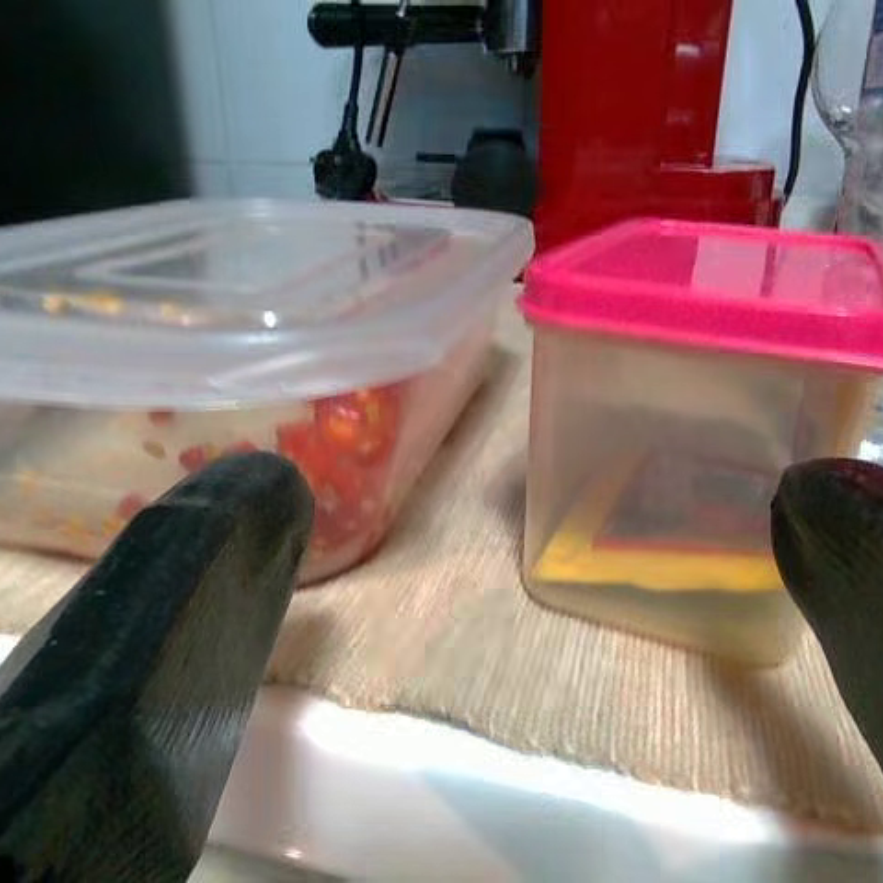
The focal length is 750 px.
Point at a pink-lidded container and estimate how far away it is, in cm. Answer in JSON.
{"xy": [710, 357], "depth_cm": 11.2}
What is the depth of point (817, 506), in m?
0.091
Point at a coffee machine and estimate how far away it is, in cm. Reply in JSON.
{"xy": [633, 72], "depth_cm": 40.3}
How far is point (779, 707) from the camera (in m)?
0.125
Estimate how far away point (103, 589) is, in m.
0.064
